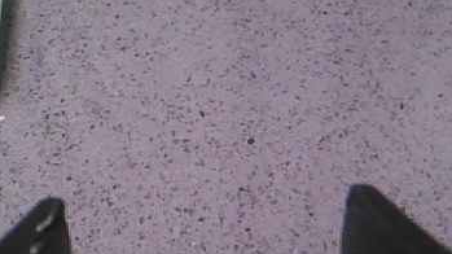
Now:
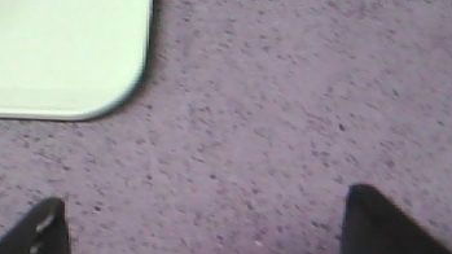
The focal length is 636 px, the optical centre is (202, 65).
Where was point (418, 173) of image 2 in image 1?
[281, 148]
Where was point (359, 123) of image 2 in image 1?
[219, 109]
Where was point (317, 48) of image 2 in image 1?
[175, 43]
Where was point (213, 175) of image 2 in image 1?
[69, 177]
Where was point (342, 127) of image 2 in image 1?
[202, 114]
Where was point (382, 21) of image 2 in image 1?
[237, 12]
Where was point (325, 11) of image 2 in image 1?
[181, 8]
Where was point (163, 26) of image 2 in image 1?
[16, 39]
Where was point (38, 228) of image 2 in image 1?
on the gripper
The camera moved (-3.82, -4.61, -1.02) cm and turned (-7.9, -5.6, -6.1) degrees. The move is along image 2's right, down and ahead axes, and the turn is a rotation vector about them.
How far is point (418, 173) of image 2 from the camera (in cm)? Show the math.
Match in image 1: (281, 148)
Lens distortion: small
With the camera's turn undone = (281, 148) rotated by (7.9, 5.6, 6.1) degrees = (339, 72)
Disparity in y = 72 - 173 = -101 px
Pixels from centre = 72 - 65 = 7 px
Depth = (focal length · move down - pixels from centre · move ahead) / disparity = (636 · (-4.61) - 7 · (-1.02)) / (-101) = (-2931.96 - (-7.14)) / (-101) = -2924.82 / (-101) = 29.0 cm
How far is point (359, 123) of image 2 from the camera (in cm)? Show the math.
Match in image 1: (219, 109)
Lens distortion: small
With the camera's turn undone = (219, 109) rotated by (7.9, 5.6, 6.1) degrees = (281, 26)
Disparity in y = 26 - 123 = -97 px
Pixels from centre = 26 - 65 = -39 px
Depth = (focal length · move down - pixels from centre · move ahead) / disparity = (636 · (-4.61) - (-39) · (-1.02)) / (-97) = (-2931.96 - 39.78) / (-97) = -2971.74 / (-97) = 30.6 cm
